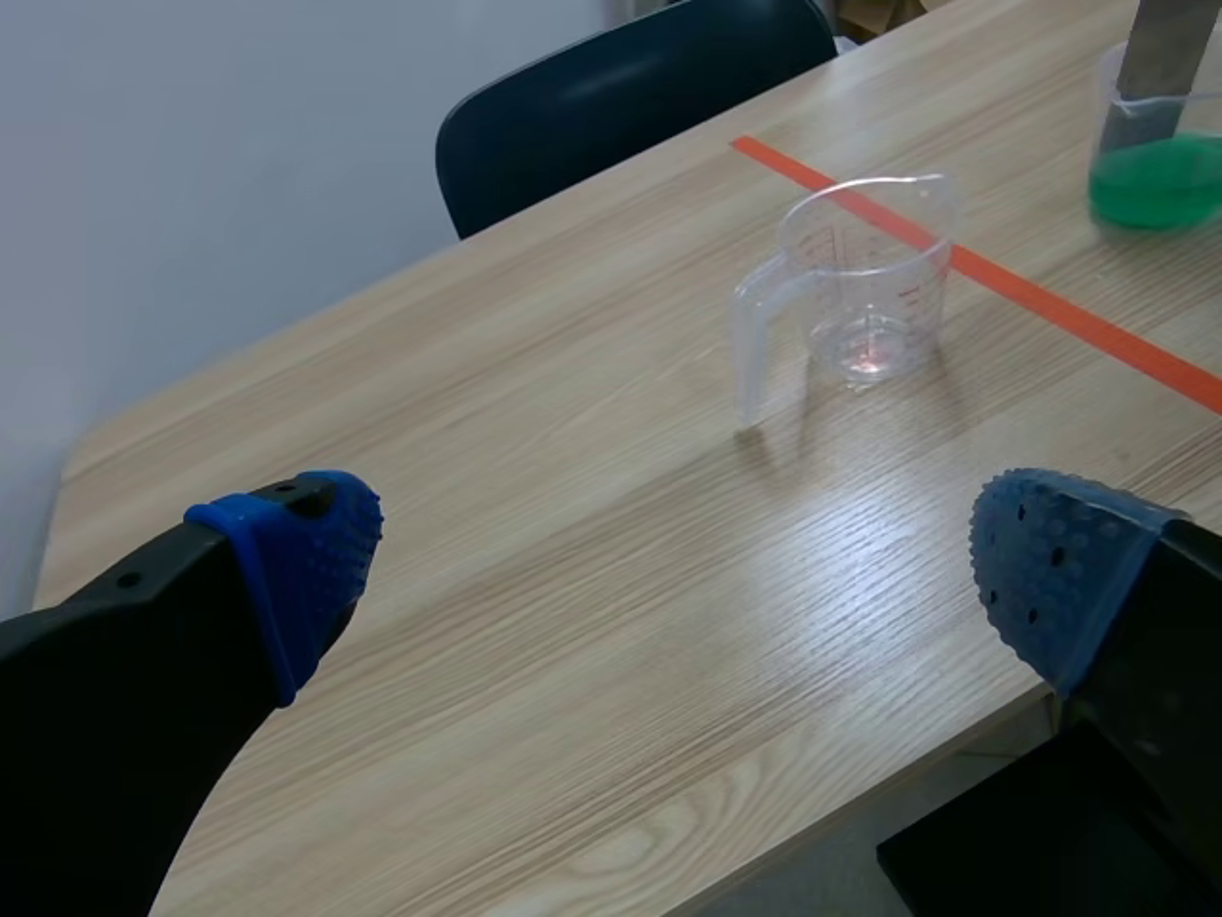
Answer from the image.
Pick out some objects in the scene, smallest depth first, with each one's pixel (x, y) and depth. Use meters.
- red tape strip: [1179, 375], 0.371 m
- cup with green liquid: [1156, 161], 0.417 m
- clear plastic measuring cup: [862, 266], 0.442 m
- dark chair: [568, 117], 0.763 m

